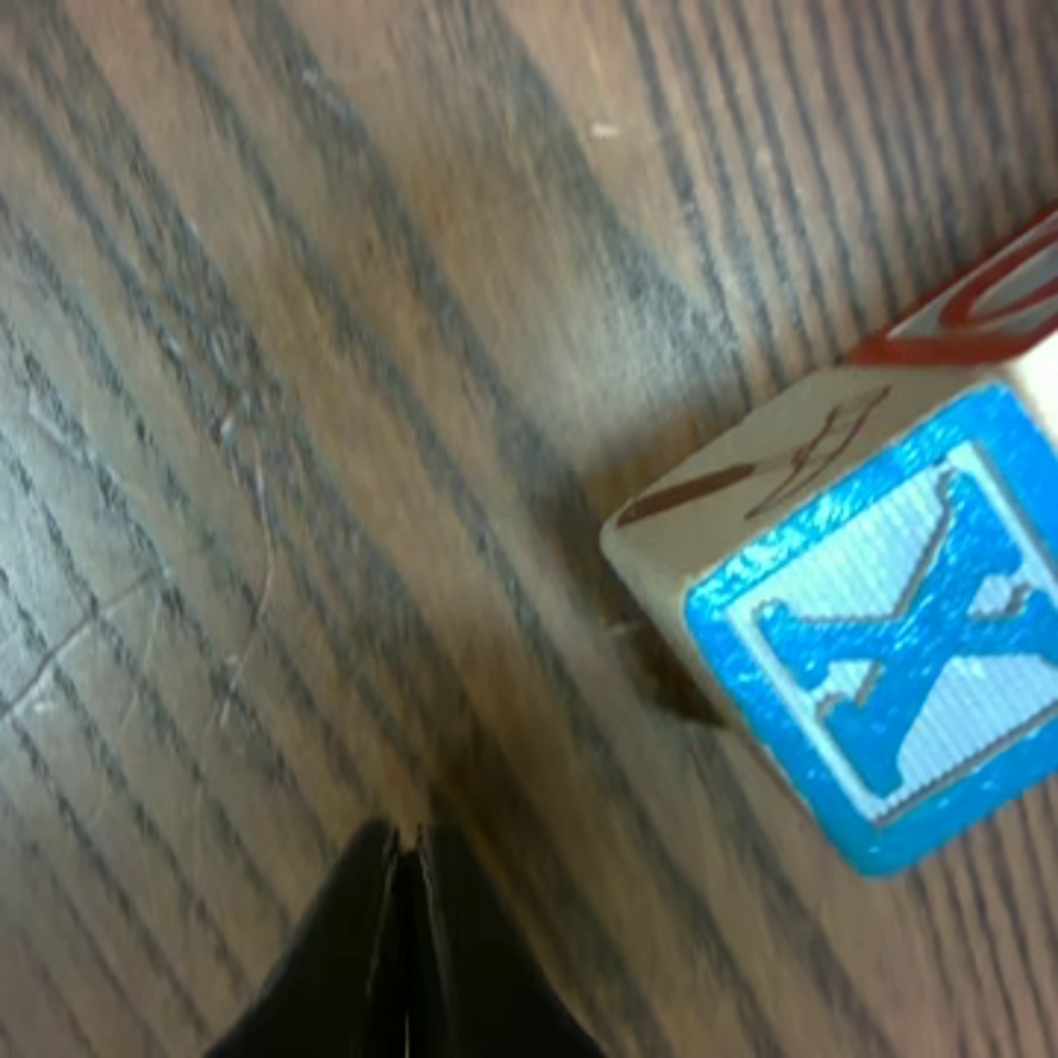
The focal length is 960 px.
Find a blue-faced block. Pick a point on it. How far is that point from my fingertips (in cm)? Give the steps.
Where the fingertips would meet: at (401, 875), depth ≈ 9.5 cm
Blue-faced block: at (936, 648), depth ≈ 7.3 cm
Ahead = object depth - fingertip depth = 7.3 - 9.5 = -2.2 cm
Right of the fingertips ≈ 4.1 cm
Down from the fingertips ≈ -2.5 cm
Total distance = √(ahead² + right² + down²) = √((-2.2)² + 4.1² + (-2.5)²) = 5.3 cm
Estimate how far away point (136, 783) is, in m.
0.11
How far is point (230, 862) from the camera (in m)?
0.11
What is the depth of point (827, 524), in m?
0.07
